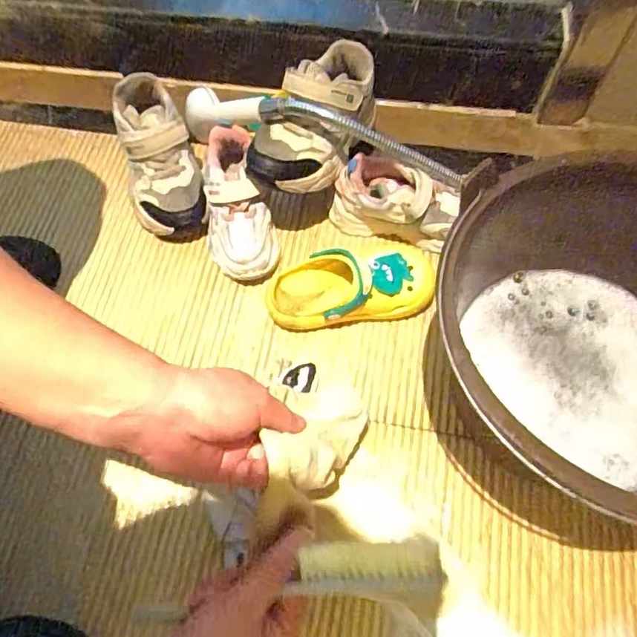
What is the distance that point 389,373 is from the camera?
52.3 cm

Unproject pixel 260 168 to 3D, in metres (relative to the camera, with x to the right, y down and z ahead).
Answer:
(-0.058, -0.151, 0.509)

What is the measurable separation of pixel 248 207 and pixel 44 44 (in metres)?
0.454

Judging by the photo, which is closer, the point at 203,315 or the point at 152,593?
the point at 152,593

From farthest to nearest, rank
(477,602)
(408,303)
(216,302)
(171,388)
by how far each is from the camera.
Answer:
1. (216,302)
2. (408,303)
3. (477,602)
4. (171,388)

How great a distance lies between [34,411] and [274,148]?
0.344 metres

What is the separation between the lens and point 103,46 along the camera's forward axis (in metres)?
0.705

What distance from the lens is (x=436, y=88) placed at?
714 mm

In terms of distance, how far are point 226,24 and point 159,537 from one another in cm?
58.9

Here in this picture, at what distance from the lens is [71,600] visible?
0.441m

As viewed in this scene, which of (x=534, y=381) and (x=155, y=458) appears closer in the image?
(x=155, y=458)

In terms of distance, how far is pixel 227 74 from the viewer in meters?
0.706

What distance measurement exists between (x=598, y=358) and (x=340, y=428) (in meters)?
0.249

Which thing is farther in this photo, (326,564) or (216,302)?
(216,302)

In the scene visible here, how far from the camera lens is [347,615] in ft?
1.405

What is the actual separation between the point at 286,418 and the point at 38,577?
280 mm

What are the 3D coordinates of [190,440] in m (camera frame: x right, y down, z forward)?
(-0.079, 0.076, 0.313)

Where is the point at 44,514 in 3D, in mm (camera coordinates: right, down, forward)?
(-250, 180, 463)

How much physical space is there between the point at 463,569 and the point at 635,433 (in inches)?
7.28

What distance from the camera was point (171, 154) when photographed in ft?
1.875

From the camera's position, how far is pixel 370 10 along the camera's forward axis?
22.79 inches

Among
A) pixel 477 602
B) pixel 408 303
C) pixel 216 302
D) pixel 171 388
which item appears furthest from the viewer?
pixel 216 302

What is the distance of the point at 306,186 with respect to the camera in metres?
0.525
